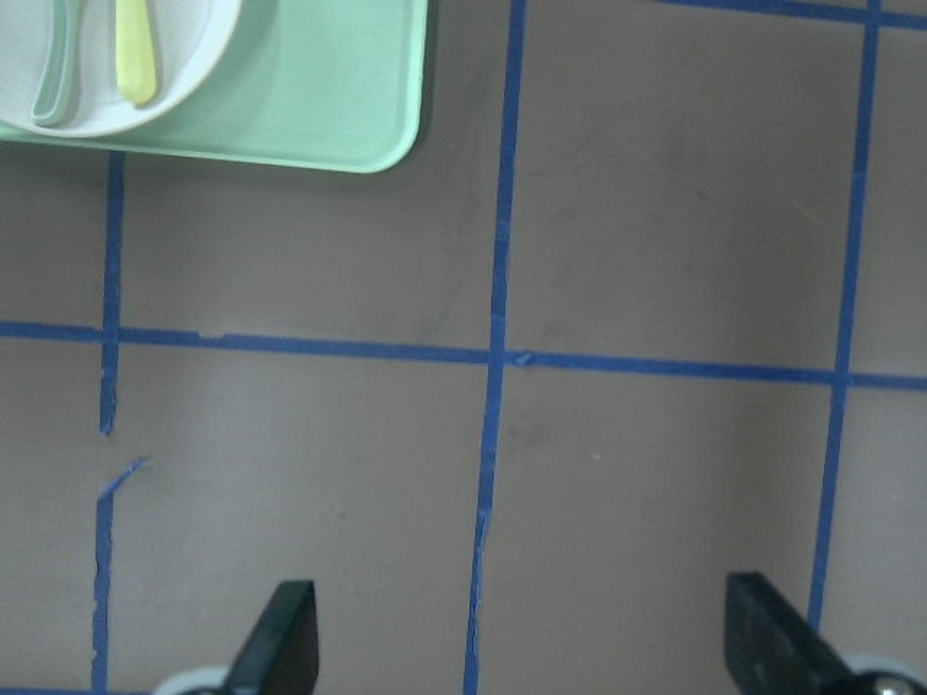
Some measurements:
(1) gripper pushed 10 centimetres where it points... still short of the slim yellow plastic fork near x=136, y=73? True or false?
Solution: True.
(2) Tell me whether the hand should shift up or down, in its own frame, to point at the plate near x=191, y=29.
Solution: Shift up.
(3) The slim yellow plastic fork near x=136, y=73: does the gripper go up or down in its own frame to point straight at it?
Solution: You'd move up.
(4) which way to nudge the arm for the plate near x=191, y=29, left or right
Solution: I'm going with left.
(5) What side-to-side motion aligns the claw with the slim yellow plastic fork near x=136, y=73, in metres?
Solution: It's 0.211 metres left.
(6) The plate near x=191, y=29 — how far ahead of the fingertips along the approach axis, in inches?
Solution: Looks like 10.7 inches.
